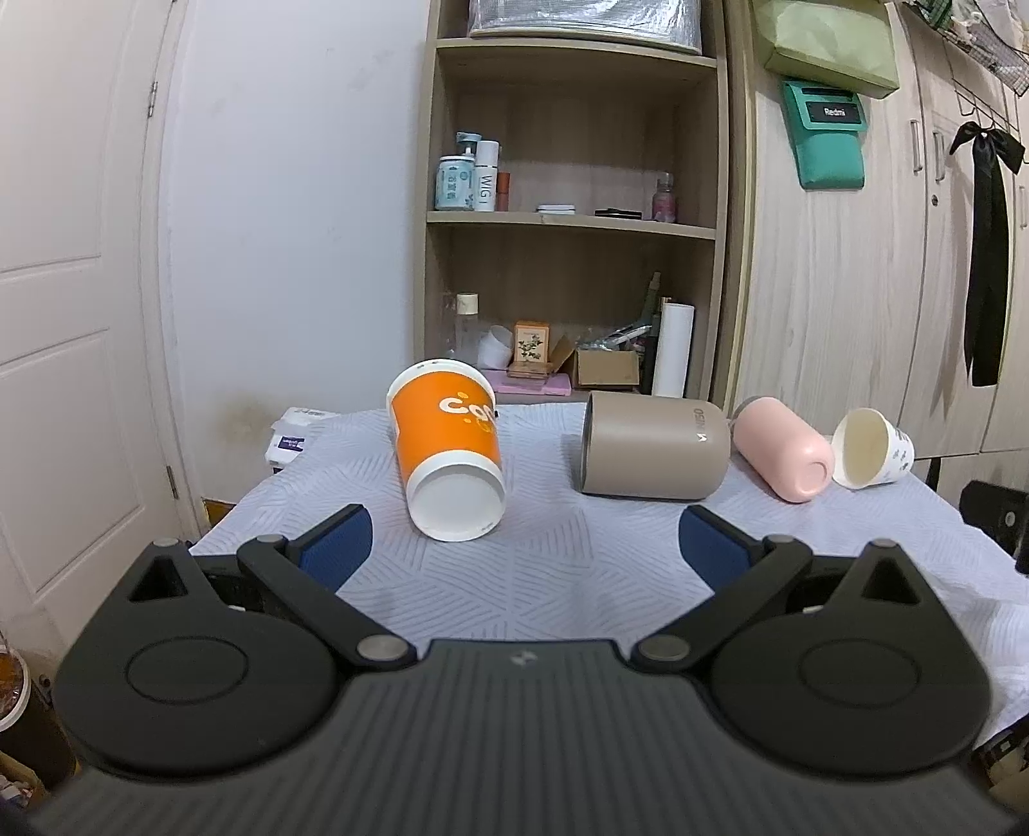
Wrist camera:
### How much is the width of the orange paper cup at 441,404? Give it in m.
Somewhere near 0.066 m.

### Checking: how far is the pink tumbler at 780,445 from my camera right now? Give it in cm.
Somewhere near 34.5 cm.

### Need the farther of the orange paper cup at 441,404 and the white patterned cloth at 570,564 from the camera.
Farther: the orange paper cup

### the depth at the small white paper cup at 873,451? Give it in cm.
Looks like 34.4 cm.

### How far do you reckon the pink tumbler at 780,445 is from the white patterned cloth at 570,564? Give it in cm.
20.2 cm

